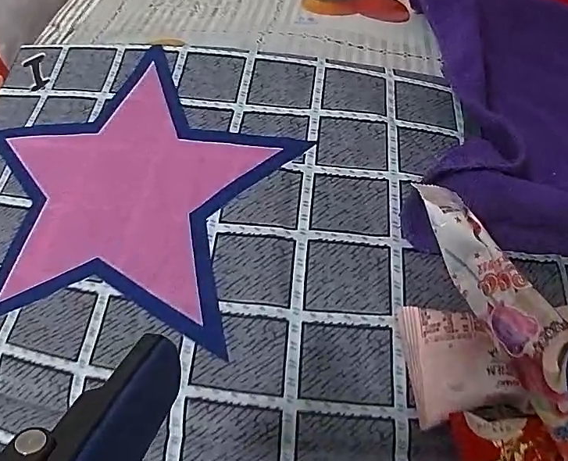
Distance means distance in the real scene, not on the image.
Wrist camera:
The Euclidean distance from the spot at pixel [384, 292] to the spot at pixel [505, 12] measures 23.6 centimeters.
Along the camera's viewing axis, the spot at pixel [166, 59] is 27.9 centimeters out.
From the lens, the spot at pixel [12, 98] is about 26.9 centimeters away.
